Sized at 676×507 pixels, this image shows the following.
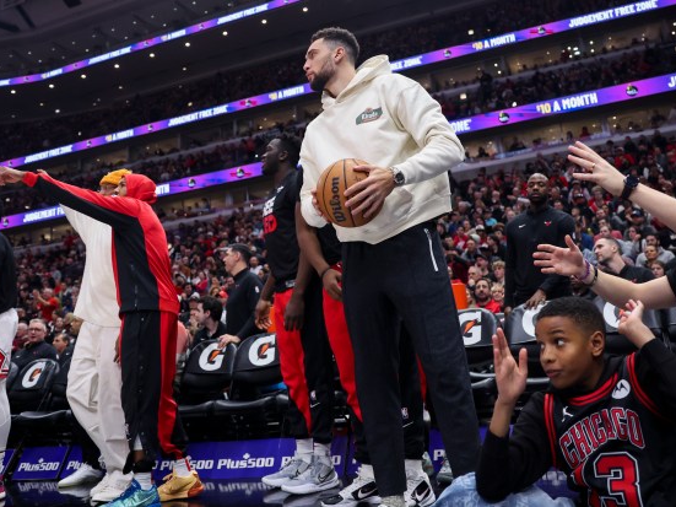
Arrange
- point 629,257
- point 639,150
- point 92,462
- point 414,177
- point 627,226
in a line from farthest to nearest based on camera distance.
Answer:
1. point 639,150
2. point 627,226
3. point 629,257
4. point 92,462
5. point 414,177

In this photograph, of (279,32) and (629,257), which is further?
(279,32)

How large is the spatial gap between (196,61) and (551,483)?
30385 millimetres

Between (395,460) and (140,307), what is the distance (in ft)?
6.34

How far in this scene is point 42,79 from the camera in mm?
29284

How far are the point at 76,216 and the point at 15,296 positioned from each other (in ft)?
2.76

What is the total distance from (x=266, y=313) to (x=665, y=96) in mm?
22337

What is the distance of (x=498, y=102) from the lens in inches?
903

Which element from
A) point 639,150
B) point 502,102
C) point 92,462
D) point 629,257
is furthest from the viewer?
point 502,102

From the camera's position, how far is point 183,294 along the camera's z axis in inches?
538

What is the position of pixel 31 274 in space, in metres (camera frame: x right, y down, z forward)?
(-11.64, 0.79, 23.99)

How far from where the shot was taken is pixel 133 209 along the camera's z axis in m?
3.90

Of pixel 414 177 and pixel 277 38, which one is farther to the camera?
pixel 277 38

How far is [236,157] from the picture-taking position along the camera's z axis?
89.6 feet

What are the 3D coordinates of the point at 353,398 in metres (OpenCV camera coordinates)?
(0.08, 0.75, 3.24)

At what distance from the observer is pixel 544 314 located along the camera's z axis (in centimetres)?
208

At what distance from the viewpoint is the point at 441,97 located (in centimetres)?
2464

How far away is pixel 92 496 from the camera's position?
3.70 m

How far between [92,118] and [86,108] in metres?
1.46

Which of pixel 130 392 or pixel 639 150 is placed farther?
pixel 639 150

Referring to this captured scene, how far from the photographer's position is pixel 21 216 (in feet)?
96.1

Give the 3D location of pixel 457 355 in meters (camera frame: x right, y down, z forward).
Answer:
(0.46, 0.39, 2.39)

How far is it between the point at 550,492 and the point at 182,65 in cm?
3076
